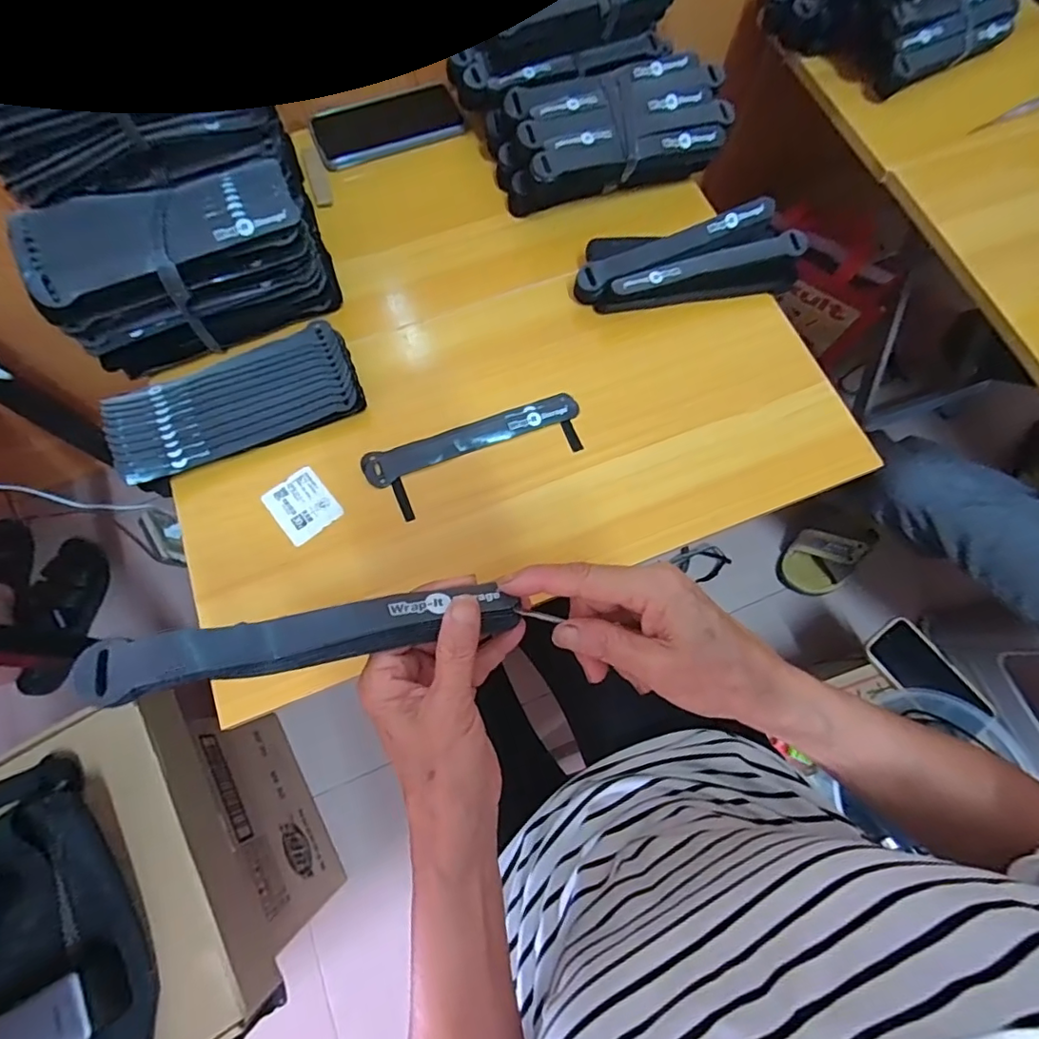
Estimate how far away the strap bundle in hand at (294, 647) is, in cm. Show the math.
Edge pixels: (71, 681), (519, 608)
True size ~ 21.1 cm
Size in pixels = sqrt((519 - 71)**2 + (681 - 608)**2) = 454 px
Focal length ~ 530 px
Depth = focal length * true size / size in pixels = 530 * 21.1 / 454 = 24.6 cm
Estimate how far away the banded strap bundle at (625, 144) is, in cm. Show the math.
Edge pixels: (494, 161), (733, 106)
True size ~ 24.8 cm
Size in pixels = sqrt((733 - 494)**2 + (161 - 106)**2) = 245 px
Depth = focal length * true size / size in pixels = 530 * 24.8 / 245 = 53.6 cm
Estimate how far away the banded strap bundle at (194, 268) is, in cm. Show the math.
Edge pixels: (33, 306), (320, 234)
True size ~ 25.0 cm
Size in pixels = sqrt((320 - 33)**2 + (306 - 234)**2) = 296 px
Depth = focal length * true size / size in pixels = 530 * 25.0 / 296 = 44.8 cm
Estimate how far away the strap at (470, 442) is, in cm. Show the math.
Edge pixels: (361, 460), (576, 417)
True size ~ 19.7 cm
Size in pixels = sqrt((576 - 361)**2 + (460 - 417)**2) = 219 px
Depth = focal length * true size / size in pixels = 530 * 19.7 / 219 = 47.7 cm
